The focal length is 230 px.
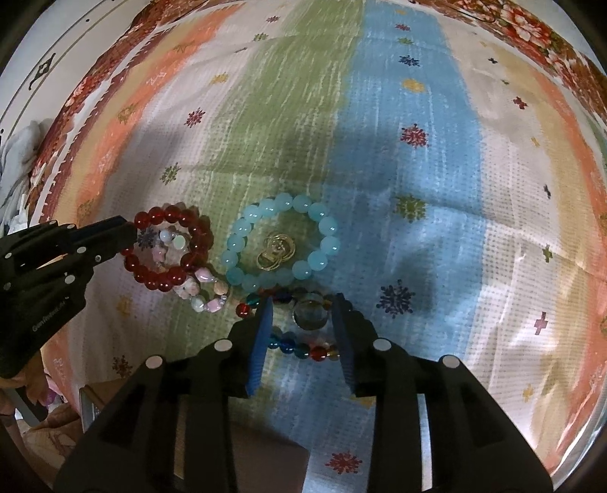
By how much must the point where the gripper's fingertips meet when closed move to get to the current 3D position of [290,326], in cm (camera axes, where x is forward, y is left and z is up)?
(0.3, 0.9, -1.1)

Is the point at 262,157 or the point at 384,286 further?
the point at 262,157

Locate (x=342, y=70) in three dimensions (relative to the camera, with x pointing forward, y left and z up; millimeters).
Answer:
(170, -36, 163)

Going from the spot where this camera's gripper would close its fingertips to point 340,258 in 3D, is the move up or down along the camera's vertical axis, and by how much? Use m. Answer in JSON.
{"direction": "up", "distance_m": 0.029}

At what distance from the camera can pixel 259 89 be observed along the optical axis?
0.177 metres

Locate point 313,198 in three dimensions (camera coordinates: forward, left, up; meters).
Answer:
(0.146, -0.006, 0.030)

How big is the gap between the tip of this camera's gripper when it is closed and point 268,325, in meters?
0.034

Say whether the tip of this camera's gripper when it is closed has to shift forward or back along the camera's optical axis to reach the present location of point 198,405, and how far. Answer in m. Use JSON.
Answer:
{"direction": "back", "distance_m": 0.082}

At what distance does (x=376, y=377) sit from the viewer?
66 mm

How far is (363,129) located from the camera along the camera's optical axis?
6.00 inches

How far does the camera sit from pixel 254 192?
0.502 feet

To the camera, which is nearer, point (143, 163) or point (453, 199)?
point (453, 199)

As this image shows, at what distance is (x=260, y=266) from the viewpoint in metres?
0.142

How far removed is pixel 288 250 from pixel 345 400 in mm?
101

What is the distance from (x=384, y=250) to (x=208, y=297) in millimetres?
116

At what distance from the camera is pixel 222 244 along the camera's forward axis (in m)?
0.149

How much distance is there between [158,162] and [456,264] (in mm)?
250

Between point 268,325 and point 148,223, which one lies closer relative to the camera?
point 268,325

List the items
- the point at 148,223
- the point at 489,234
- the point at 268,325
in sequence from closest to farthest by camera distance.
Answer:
the point at 268,325
the point at 489,234
the point at 148,223

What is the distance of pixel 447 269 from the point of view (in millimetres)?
125

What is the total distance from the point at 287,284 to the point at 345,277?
0.113ft

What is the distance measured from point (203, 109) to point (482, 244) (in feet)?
0.847

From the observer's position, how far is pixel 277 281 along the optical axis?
139 millimetres

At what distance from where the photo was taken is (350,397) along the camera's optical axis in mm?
117

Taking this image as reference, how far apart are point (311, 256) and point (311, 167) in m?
0.061

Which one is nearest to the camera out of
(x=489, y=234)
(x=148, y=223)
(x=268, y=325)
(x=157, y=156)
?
(x=268, y=325)

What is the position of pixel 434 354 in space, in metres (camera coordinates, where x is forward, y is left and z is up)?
(0.114, -0.080, -0.066)
